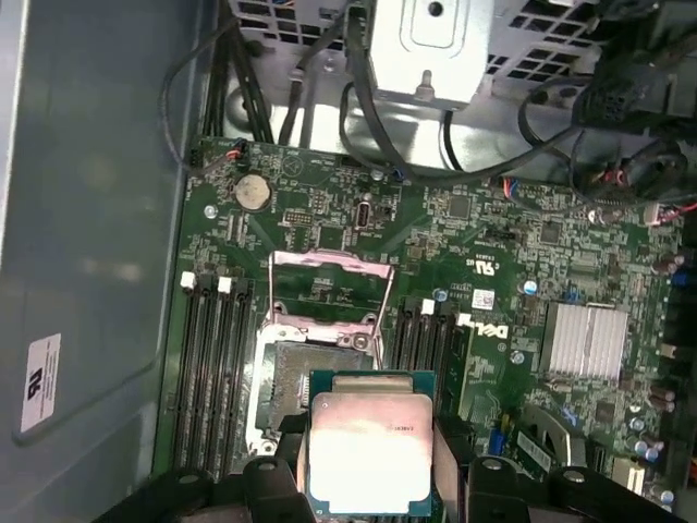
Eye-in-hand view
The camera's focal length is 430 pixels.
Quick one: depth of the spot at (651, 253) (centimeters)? I'd estimate 26.6 cm.
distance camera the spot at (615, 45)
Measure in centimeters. 20.1 cm or so.
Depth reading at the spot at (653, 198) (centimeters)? 26.2 cm from the camera.
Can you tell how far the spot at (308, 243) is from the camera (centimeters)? Looks like 25.8 cm.
